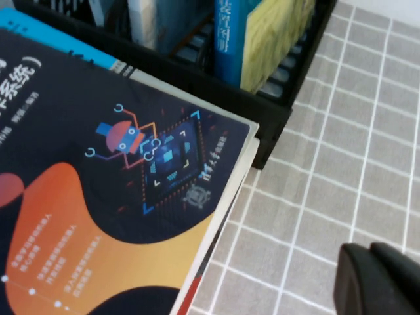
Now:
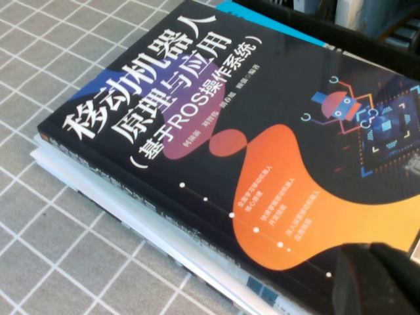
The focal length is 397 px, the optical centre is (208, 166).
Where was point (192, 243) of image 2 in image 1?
out of view
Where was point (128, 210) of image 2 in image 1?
out of view
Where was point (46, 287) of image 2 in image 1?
out of view
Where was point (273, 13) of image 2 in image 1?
[60, 24]
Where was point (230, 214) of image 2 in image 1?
[3, 278]
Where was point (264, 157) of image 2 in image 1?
[43, 204]
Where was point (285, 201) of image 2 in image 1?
[65, 253]
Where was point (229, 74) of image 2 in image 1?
[3, 105]
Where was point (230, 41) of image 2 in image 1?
[4, 64]
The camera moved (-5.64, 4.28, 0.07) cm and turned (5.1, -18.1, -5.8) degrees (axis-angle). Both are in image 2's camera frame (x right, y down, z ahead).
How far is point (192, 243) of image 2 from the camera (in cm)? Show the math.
Match in image 1: out of view, so can't triangulate
Depth by eye ~ 26.2 cm
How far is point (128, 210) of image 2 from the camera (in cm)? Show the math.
Match in image 1: out of view, so can't triangulate
Depth by eye ~ 28.1 cm
